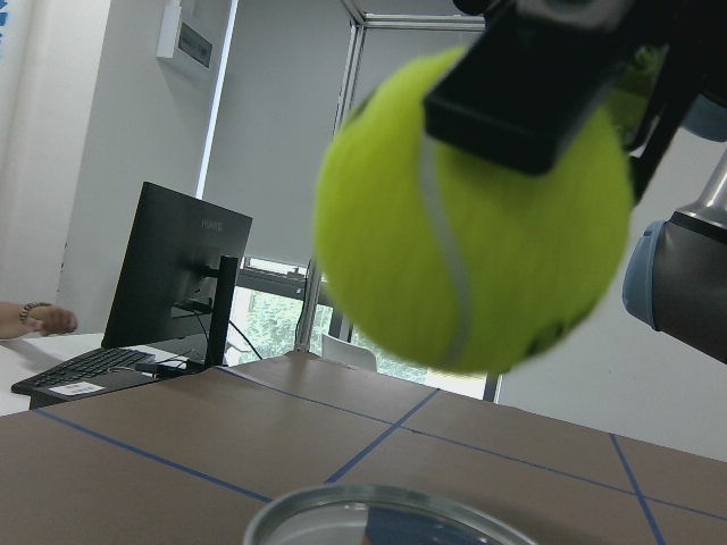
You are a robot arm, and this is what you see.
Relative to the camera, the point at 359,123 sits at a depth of 10 centimeters.
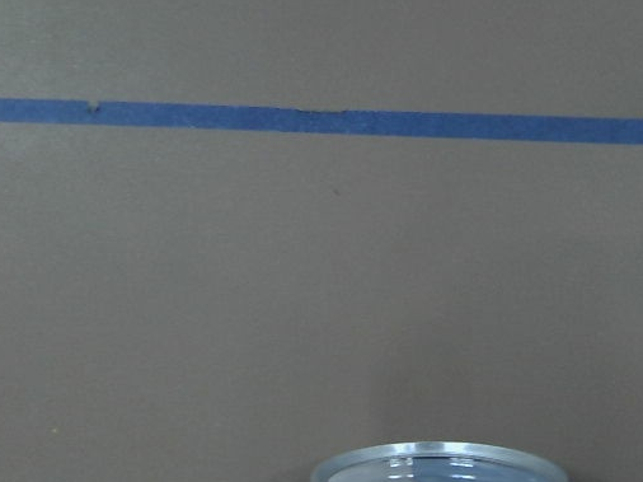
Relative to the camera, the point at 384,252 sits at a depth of 23 centimeters.
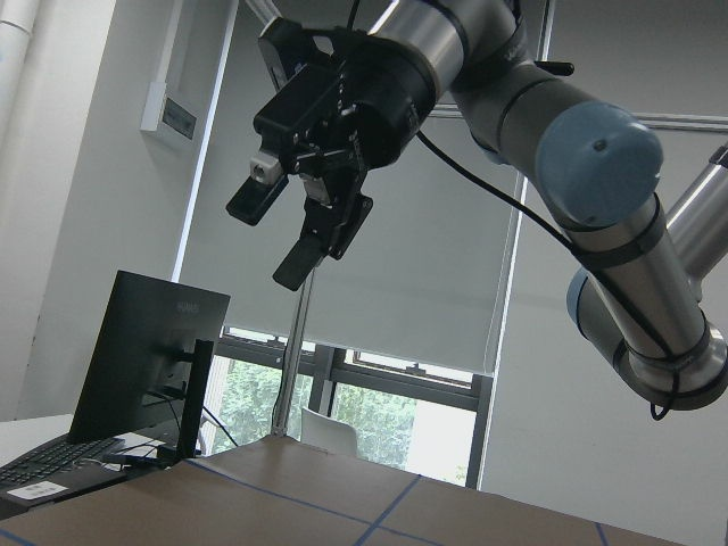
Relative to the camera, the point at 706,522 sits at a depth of 204 centimeters.
